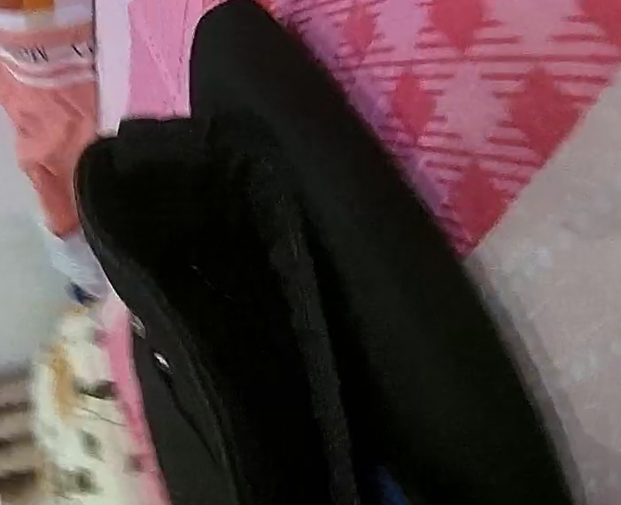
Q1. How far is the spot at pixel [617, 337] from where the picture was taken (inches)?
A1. About 3.2 inches

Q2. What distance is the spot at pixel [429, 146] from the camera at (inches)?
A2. About 4.5 inches

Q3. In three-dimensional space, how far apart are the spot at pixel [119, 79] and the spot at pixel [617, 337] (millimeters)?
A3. About 409 millimeters

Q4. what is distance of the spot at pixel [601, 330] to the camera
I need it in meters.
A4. About 0.083 meters

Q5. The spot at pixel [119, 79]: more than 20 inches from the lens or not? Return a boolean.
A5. False

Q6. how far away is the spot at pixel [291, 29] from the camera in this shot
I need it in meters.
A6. About 0.155 meters

